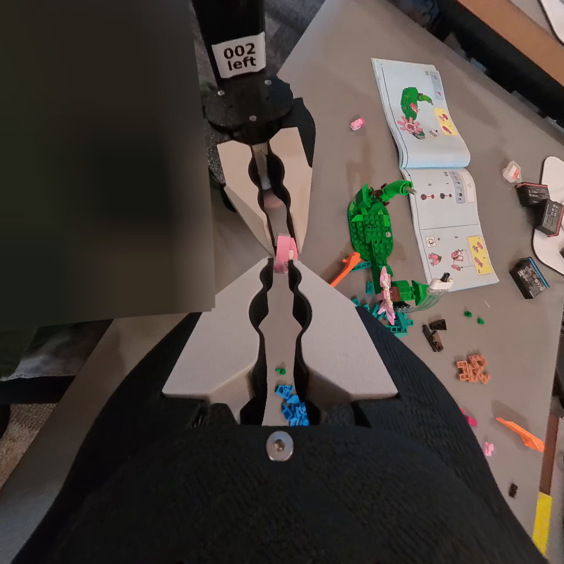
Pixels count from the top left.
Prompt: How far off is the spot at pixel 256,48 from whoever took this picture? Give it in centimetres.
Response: 17.7

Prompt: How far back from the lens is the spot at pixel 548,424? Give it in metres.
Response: 0.343

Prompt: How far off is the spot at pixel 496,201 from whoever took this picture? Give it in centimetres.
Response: 39.4

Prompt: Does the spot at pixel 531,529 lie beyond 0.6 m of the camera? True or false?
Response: false

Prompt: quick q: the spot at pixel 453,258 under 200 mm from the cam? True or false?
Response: false

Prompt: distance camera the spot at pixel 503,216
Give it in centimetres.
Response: 39.1

